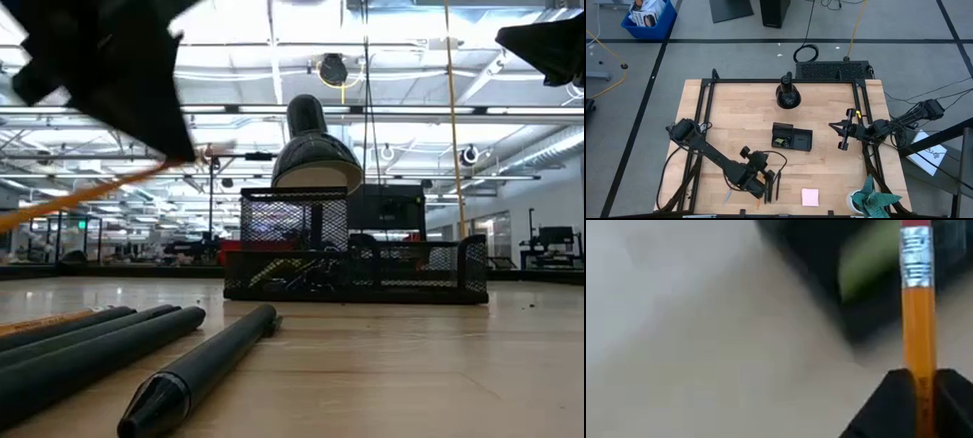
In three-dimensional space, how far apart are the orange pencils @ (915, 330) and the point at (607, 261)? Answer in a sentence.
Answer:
The real-world distance between the orange pencils @ (915, 330) and the point at (607, 261) is approximately 9.5 inches.
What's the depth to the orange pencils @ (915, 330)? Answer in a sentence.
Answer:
The estimated depth of the orange pencils @ (915, 330) from the camera is 3.9 inches.
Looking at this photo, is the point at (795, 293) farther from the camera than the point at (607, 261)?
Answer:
No.
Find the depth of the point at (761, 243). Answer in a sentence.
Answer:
The camera depth at the point at (761, 243) is 10.9 inches.
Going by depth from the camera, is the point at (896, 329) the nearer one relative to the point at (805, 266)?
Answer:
Yes.
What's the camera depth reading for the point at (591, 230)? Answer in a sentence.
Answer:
The depth of the point at (591, 230) is 12.5 inches.
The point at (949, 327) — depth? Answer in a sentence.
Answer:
In camera coordinates, the point at (949, 327) has a depth of 8.6 inches.
